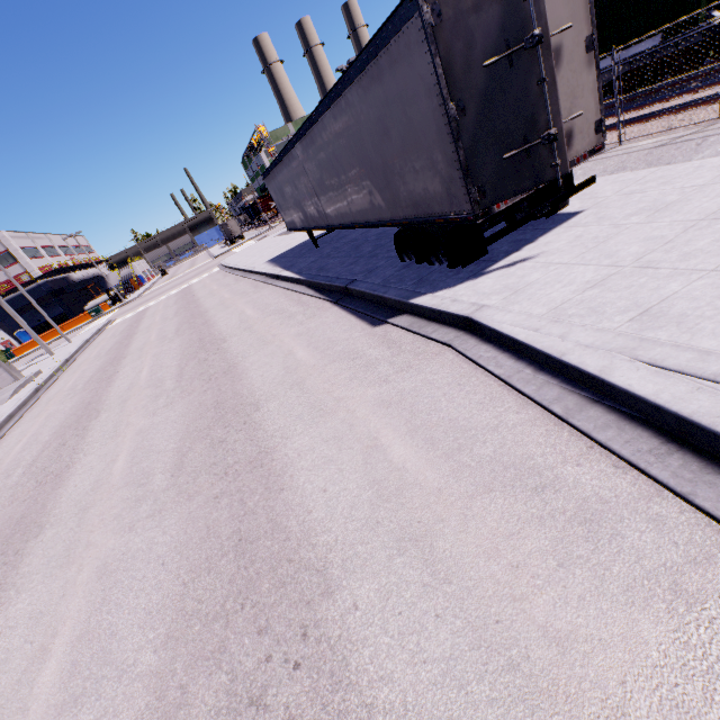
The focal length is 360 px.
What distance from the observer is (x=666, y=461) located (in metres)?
2.47

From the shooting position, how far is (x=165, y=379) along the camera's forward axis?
9688 mm

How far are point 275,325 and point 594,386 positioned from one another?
308 inches

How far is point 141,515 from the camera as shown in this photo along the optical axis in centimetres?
475

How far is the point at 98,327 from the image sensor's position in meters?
30.7

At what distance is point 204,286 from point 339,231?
12715 millimetres

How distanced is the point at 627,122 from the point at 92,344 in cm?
2976

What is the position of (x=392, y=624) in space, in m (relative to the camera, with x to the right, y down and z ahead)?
(0.21, 1.77, 2.40)

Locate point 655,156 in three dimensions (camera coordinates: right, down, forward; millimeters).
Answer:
(6562, -4512, 8000)

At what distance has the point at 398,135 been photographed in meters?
6.04

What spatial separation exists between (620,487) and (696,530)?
1.44ft

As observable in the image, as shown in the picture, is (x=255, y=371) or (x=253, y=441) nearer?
(x=253, y=441)

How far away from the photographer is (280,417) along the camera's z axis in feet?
17.6

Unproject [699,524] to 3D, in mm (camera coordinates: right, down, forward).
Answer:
(2032, 987, 2156)

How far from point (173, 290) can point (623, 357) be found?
1457 inches

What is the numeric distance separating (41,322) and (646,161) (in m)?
72.3

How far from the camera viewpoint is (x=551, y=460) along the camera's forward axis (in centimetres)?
292

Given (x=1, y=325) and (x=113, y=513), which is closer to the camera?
(x=113, y=513)

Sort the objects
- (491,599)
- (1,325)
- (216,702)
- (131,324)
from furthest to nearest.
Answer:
(1,325)
(131,324)
(216,702)
(491,599)

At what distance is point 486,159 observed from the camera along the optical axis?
5.07 meters

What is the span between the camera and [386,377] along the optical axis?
5066 mm

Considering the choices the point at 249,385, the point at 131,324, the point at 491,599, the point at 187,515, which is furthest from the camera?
the point at 131,324

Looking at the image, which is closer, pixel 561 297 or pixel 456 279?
pixel 561 297
